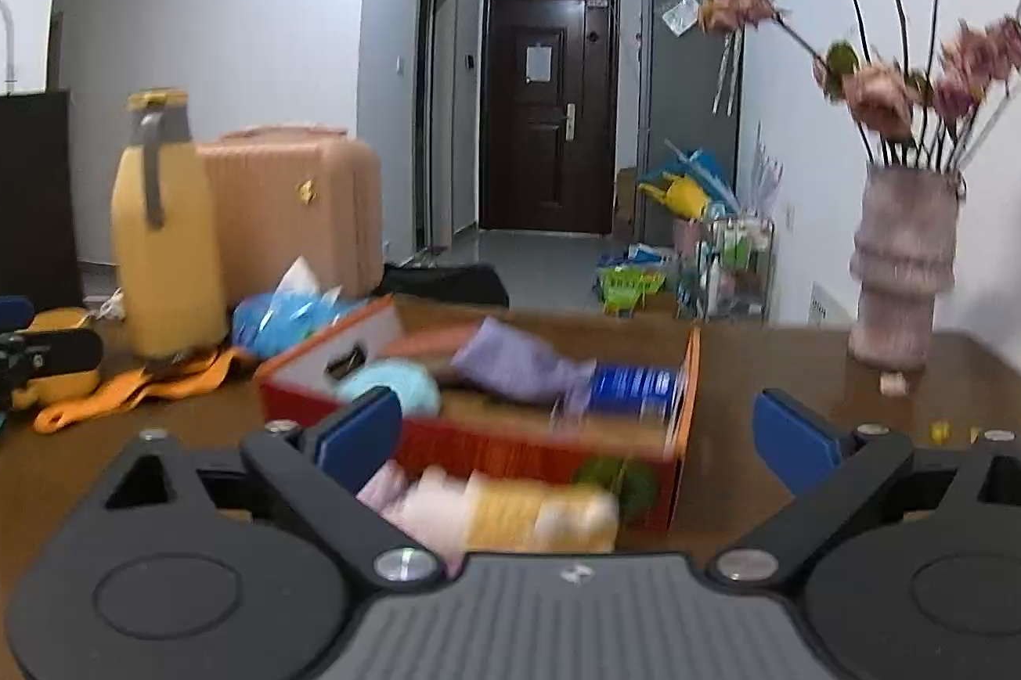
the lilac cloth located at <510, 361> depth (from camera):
0.533 meters.
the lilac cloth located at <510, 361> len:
0.123 meters.
